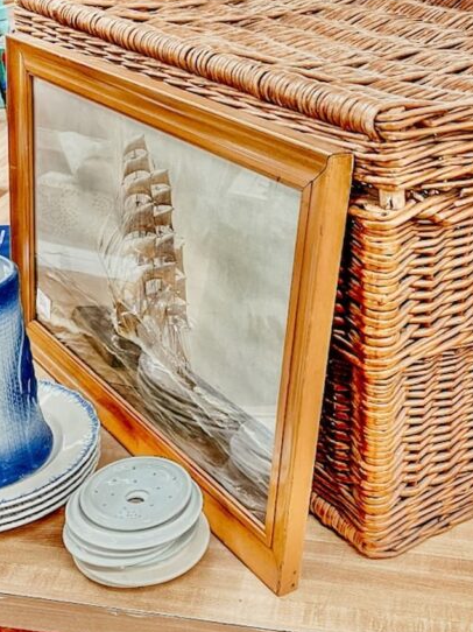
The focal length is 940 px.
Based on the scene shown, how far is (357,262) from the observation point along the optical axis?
670 millimetres

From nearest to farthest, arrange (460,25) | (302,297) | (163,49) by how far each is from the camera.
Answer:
1. (302,297)
2. (163,49)
3. (460,25)

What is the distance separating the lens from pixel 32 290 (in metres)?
1.12

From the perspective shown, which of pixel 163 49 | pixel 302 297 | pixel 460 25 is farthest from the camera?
pixel 460 25

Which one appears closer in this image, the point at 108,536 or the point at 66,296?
the point at 108,536

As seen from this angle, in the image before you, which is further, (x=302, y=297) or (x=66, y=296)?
(x=66, y=296)

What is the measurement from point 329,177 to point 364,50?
263mm

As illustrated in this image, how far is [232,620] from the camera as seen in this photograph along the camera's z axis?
0.75m

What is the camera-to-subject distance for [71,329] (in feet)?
3.48

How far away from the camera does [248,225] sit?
2.45 ft

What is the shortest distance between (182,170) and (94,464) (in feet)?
0.97

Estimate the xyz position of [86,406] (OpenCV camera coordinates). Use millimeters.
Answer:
(-150, 90, 942)

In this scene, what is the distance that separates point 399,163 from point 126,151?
35 centimetres

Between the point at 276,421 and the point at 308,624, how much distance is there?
16cm

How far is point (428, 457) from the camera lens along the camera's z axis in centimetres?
79

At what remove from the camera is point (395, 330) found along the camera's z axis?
2.26ft

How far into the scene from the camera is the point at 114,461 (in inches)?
36.5

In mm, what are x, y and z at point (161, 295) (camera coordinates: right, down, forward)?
(-71, -20, 890)

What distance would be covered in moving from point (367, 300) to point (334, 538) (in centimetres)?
26

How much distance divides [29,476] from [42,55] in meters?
0.45

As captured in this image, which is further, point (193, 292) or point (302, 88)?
point (193, 292)

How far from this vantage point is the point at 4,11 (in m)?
2.30

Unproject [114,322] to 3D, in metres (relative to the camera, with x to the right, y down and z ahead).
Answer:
(-0.13, 0.01, 0.97)
